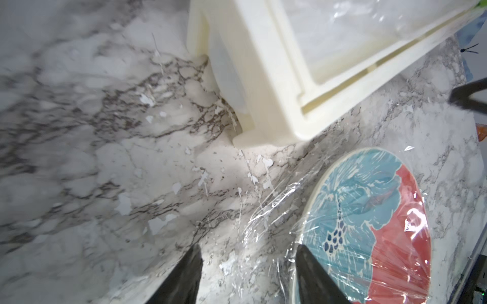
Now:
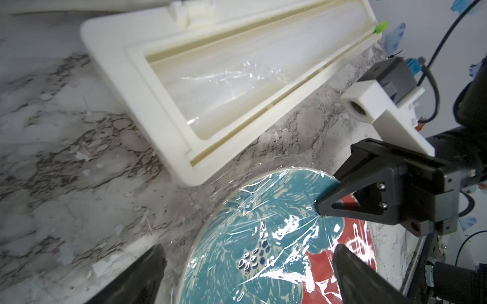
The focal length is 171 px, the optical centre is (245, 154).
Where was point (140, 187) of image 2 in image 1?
[200, 146]
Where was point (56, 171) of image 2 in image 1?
[120, 111]
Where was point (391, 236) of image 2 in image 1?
[440, 252]
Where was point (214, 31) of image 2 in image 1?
out of view
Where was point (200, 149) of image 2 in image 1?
[313, 95]
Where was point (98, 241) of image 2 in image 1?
[155, 197]
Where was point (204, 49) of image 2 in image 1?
out of view
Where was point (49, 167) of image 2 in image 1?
[114, 106]
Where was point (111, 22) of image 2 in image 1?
out of view
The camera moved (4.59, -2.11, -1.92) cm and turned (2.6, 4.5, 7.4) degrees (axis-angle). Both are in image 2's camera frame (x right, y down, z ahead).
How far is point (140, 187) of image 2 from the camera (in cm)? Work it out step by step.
Match in image 1: (200, 146)
Lens distortion: small
With the camera's turn undone = (200, 146) rotated by (-2.6, -4.5, -7.4) degrees = (185, 161)
Parallax in x = 185 - 140 = 45 px
Pixels from centre = 185 - 245 = -60 px
Depth = (focal length × move right - pixels from centre × move ahead) / parallax = (171 × 4.59 - (-60) × (-1.92)) / 45 = (784.89 - 115.2) / 45 = 669.69 / 45 = 14.9 cm
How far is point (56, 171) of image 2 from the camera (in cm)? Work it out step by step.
Match in image 1: (120, 111)
Lens distortion: small
With the camera's turn undone = (120, 111) rotated by (-2.6, -4.5, -7.4) degrees = (95, 135)
Parallax in x = 95 - 56 = 39 px
Pixels from centre = 95 - 245 = -150 px
Depth = (focal length × move right - pixels from centre × move ahead) / parallax = (171 × 4.59 - (-150) × (-1.92)) / 39 = (784.89 - 288) / 39 = 496.89 / 39 = 12.7 cm
